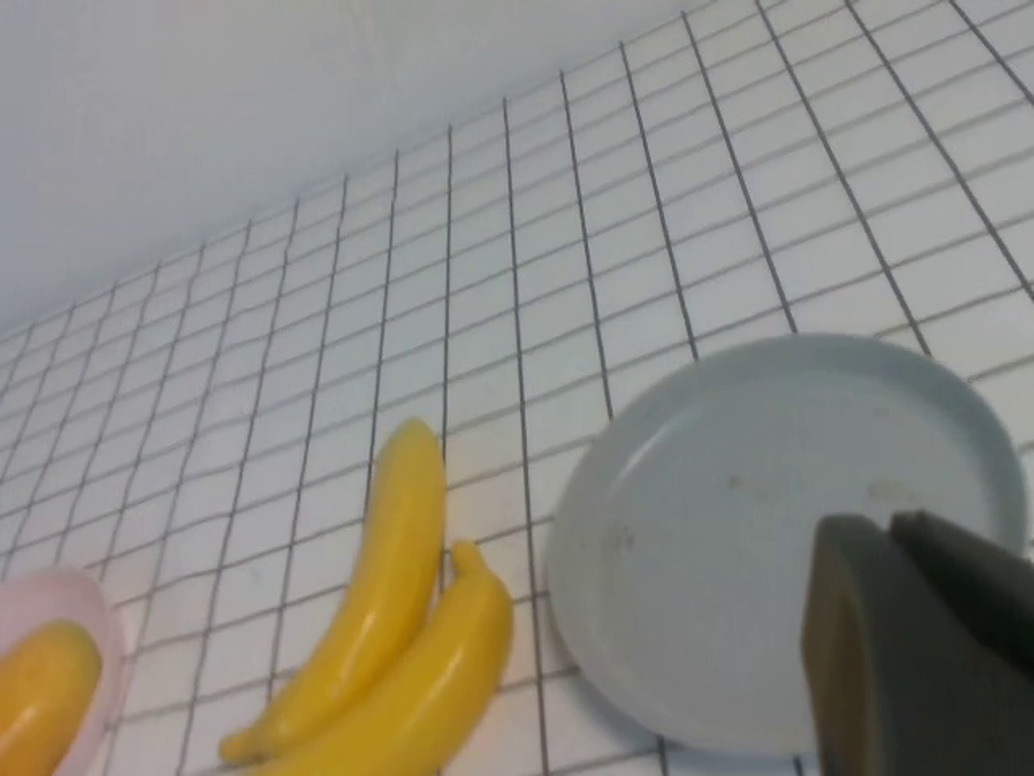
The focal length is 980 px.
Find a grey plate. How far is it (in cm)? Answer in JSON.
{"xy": [690, 510], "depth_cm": 43.2}
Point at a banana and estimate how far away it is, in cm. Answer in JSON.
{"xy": [382, 615], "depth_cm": 43.4}
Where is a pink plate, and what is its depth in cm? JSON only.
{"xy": [58, 594], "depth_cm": 59.0}
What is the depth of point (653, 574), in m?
0.420
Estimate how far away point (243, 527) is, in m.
0.563
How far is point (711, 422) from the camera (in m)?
0.455
